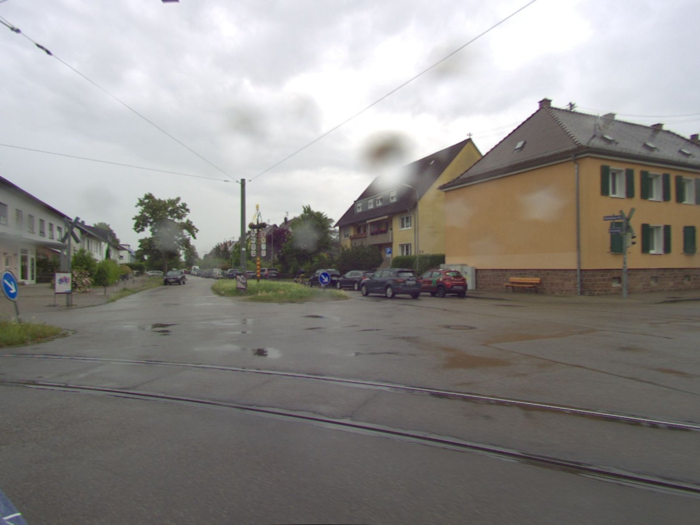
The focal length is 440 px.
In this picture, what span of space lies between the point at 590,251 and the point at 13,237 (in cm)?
3641

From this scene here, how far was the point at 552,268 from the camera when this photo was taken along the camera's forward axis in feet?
75.8

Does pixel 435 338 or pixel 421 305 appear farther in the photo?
pixel 421 305

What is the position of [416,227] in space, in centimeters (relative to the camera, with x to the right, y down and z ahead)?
(604, -308, 4031)

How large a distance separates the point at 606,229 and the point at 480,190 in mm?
7549

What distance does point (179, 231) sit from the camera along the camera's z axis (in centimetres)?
6088

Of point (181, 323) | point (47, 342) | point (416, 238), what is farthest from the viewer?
point (416, 238)

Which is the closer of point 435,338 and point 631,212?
point 435,338

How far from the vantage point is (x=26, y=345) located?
825cm

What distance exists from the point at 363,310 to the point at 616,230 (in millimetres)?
12716

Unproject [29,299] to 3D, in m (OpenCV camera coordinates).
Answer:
(-17.41, 1.94, 22.70)

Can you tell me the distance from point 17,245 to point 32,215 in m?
5.64

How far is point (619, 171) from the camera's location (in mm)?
22867

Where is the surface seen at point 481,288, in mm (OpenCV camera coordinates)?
(8106, 1549, 27645)

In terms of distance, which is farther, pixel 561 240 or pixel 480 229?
pixel 480 229

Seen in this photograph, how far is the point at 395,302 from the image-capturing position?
2142 cm

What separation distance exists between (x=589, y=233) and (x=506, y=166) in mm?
6524

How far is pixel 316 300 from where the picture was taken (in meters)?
20.0

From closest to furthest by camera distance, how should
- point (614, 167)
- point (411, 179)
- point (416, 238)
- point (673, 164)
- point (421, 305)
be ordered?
point (421, 305), point (614, 167), point (673, 164), point (416, 238), point (411, 179)

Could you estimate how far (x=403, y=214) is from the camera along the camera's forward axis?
42481 millimetres

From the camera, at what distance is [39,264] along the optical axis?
34912 millimetres

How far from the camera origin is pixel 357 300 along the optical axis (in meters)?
21.9

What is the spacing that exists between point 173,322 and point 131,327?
1295mm
